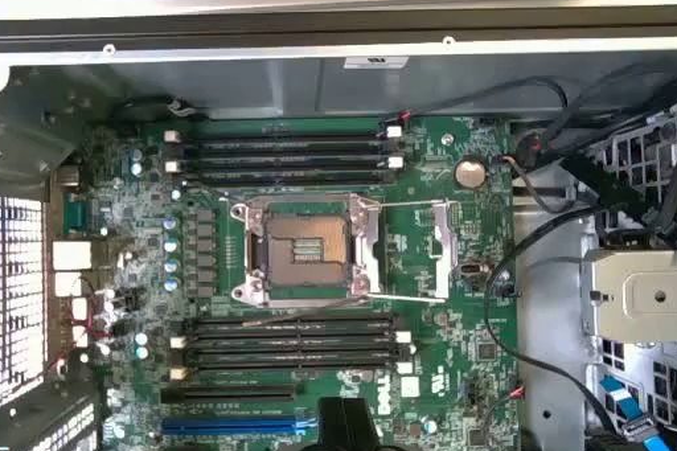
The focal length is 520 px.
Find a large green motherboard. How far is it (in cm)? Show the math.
Position in the image: (238, 225)
Opposite edges: (97, 315), (484, 279)
Size in pixels = √((484 - 97)² + (315 - 279)²) = 389 px
Actual size ≈ 26.6 cm
Distance = focal length × actual size / size in pixels = 520 × 26.6 / 389 = 35.6 cm
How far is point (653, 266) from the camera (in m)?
0.29
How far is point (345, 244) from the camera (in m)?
0.36
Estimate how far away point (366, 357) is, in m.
0.35
